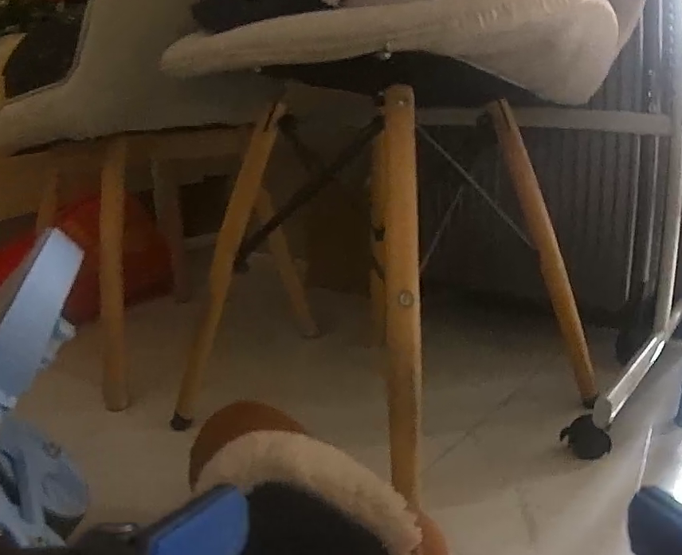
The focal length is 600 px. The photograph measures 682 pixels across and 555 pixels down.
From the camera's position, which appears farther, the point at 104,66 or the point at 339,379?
the point at 339,379

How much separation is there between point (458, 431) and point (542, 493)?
145 mm

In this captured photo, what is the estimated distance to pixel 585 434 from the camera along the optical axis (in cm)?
56.7

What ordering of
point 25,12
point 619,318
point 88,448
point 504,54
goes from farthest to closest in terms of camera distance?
point 25,12
point 619,318
point 88,448
point 504,54

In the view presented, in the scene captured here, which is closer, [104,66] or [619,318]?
[104,66]

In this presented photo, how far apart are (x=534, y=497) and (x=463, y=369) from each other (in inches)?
12.47

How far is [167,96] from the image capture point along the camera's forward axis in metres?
0.688

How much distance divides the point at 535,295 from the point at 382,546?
1.981ft

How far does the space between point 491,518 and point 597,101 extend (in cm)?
58.1

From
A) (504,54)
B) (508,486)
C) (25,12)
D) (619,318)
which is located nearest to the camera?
(504,54)

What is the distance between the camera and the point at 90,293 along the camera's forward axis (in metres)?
1.114

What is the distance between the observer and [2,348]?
31.6cm

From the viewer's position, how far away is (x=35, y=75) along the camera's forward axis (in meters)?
0.722

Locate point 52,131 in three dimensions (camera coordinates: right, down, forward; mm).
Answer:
(-372, -193, 678)

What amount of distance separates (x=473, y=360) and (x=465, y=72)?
0.480 meters

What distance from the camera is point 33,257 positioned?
0.350 meters

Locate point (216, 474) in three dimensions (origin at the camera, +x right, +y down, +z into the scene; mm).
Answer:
(-92, 136, 399)

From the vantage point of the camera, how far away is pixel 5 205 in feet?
3.882

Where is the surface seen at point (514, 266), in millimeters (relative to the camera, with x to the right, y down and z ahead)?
(270, -20, 901)

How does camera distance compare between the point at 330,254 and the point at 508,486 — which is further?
the point at 330,254

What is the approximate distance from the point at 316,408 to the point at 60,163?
560mm

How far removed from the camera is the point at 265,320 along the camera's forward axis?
1.089m

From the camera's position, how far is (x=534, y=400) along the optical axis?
720mm
